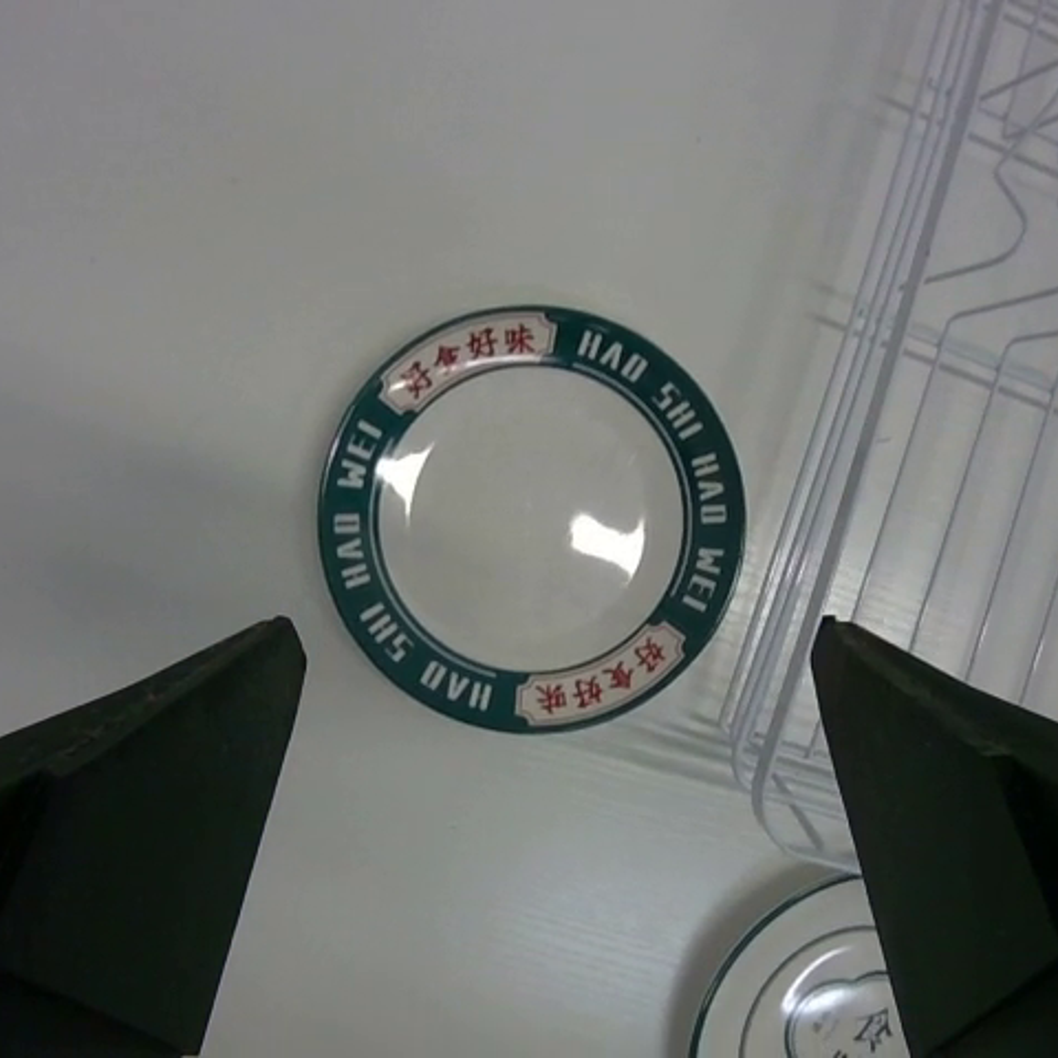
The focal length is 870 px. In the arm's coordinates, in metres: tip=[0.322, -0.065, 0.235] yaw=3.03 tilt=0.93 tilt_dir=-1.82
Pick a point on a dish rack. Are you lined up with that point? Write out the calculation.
Dish rack: at (1041, 497)
Where the gripper would land, going straight down: (480, 597)
Offset right in the image ~ 0.271 m
Offset up in the image ~ 0.046 m
Image right, in the arm's axes = (cos(yaw), sin(yaw)) = (cos(3.03), sin(3.03)) = (-0.994, 0.111)
Image up, in the arm's axes = (-sin(yaw), cos(yaw)) = (-0.111, -0.994)
Move = offset right * image right + offset up * image up = 0.271 * (-0.994, 0.111) + 0.046 * (-0.111, -0.994) = (-0.274, -0.016) m
Target = tip + move = (0.322, -0.065) + (-0.274, -0.016) = (0.048, -0.081) m
Length of the move = sqrt((-0.274)**2 + (-0.016)**2) = 0.274 m
Lined up (within 0.02 m)? 0.274 >= 0.02, so no
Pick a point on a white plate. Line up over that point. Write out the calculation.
White plate: at (532, 505)
Where the gripper would land, going straight down: (480, 597)
Offset right in the image ~ 0.023 m
Offset up in the image ~ 0.040 m
Image right, in the arm's axes = (cos(yaw), sin(yaw)) = (cos(3.03), sin(3.03)) = (-0.994, 0.111)
Image up, in the arm's axes = (-sin(yaw), cos(yaw)) = (-0.111, -0.994)
Move = offset right * image right + offset up * image up = 0.023 * (-0.994, 0.111) + 0.040 * (-0.111, -0.994) = (-0.027, -0.037) m
Target = tip + move = (0.322, -0.065) + (-0.027, -0.037) = (0.295, -0.102) m
Length of the move = sqrt((-0.027)**2 + (-0.037)**2) = 0.046 m
Already lined up (within 0.02 m)? 0.046 >= 0.02, so no
